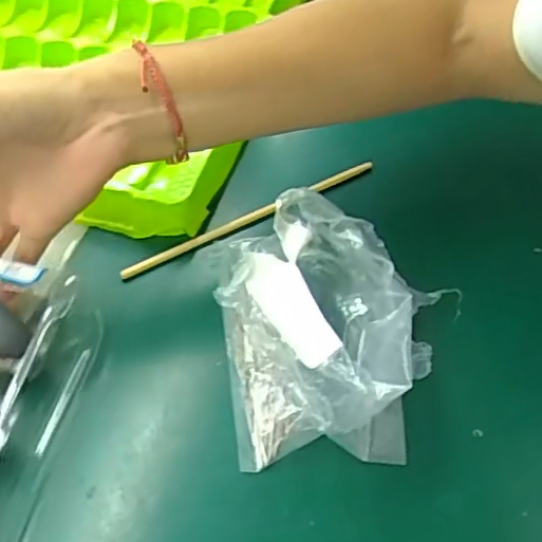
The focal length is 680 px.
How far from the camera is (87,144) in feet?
1.086

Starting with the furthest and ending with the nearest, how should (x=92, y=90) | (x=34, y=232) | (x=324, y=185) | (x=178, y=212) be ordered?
(x=324, y=185)
(x=178, y=212)
(x=34, y=232)
(x=92, y=90)

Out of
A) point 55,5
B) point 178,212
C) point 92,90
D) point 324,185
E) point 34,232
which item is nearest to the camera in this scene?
point 92,90

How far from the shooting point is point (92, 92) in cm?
32.2

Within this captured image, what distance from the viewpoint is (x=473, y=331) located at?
40.9cm

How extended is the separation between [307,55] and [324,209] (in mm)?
83

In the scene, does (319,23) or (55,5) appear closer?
(319,23)

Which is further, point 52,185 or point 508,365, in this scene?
point 508,365

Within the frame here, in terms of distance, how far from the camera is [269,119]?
1.203 feet

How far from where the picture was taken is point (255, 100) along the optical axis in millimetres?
353

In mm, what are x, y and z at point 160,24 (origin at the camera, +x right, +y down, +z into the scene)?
(-93, -206, 570)

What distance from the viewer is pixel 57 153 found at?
33.4 cm

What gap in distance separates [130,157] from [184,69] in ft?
0.172

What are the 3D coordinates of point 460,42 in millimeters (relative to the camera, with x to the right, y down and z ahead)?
(106, -128, 382)

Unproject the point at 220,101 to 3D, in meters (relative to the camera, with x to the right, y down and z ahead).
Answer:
(-0.026, -0.086, 0.347)

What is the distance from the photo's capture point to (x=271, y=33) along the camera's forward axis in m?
0.362

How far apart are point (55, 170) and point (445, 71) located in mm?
226

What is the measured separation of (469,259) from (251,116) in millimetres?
179

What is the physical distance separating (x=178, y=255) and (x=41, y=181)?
0.103m

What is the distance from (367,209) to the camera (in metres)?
0.467

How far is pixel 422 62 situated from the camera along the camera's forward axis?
15.25 inches

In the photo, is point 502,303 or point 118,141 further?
point 502,303
